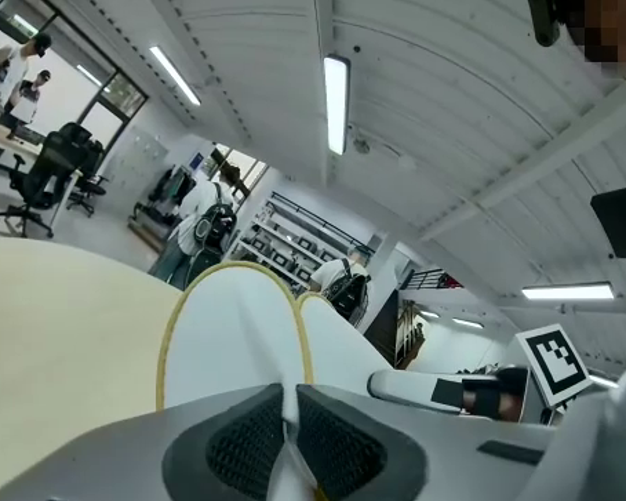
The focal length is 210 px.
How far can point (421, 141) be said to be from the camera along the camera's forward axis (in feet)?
6.668

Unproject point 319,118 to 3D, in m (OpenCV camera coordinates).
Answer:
(0.109, -1.759, 2.617)

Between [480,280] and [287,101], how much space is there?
429.5 cm

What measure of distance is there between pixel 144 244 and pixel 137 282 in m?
3.652

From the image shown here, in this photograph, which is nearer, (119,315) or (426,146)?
(119,315)

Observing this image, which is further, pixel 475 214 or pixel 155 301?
pixel 475 214

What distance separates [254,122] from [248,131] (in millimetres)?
485

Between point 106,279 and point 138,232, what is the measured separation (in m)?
4.127

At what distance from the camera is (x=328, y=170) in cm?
350.0

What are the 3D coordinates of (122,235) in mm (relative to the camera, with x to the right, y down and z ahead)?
(-3266, -385, 2798)

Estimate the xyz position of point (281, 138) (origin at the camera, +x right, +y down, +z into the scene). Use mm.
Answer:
(-516, -2015, 3579)

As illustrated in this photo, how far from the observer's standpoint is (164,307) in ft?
1.789

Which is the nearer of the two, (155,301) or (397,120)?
(155,301)

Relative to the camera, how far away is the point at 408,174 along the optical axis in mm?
2617

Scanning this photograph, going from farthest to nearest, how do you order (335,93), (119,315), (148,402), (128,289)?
(335,93), (128,289), (119,315), (148,402)

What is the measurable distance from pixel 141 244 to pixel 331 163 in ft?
11.812

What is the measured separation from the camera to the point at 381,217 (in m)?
3.757

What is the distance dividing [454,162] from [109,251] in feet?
13.766

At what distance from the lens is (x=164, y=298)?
0.591m

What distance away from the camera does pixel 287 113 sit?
2.851 metres

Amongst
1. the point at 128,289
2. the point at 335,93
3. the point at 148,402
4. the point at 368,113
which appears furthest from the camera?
the point at 368,113

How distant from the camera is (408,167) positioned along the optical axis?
6.899 ft

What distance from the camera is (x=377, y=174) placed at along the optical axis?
120.10 inches
